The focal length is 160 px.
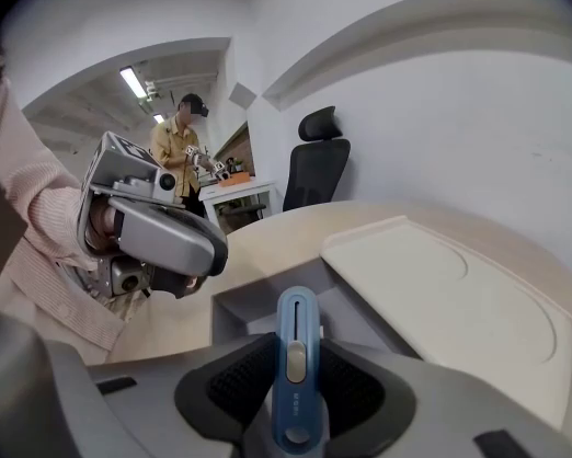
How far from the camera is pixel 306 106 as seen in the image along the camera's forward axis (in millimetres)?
1031

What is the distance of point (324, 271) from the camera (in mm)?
181

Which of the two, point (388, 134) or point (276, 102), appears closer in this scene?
point (388, 134)

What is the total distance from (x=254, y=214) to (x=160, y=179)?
38.33 inches

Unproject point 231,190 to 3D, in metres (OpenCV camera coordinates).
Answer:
(-0.376, -0.273, 1.134)

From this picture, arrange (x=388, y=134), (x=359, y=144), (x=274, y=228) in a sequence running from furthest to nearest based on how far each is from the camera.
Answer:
(x=359, y=144)
(x=388, y=134)
(x=274, y=228)

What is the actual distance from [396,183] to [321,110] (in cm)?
59.2

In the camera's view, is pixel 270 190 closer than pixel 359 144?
No

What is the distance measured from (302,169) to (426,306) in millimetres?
1058

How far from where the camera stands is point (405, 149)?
1.892ft

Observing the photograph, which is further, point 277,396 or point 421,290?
point 421,290

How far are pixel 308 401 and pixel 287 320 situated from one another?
5.4cm

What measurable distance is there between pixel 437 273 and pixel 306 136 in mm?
1104

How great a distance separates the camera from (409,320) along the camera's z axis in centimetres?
8.1

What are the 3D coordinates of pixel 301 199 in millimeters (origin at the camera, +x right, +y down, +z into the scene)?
(98, -183, 1035)

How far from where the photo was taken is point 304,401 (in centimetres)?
6.7

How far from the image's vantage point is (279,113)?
4.374 feet

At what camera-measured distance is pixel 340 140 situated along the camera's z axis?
0.802 metres

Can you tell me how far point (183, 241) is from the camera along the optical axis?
0.086m

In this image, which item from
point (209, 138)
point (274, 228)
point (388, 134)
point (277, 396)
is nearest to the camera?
point (277, 396)

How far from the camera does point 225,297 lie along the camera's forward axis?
0.149 m

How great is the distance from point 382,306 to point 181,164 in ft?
5.064

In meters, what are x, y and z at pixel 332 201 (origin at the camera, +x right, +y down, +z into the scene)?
(0.313, -0.194, 1.100)
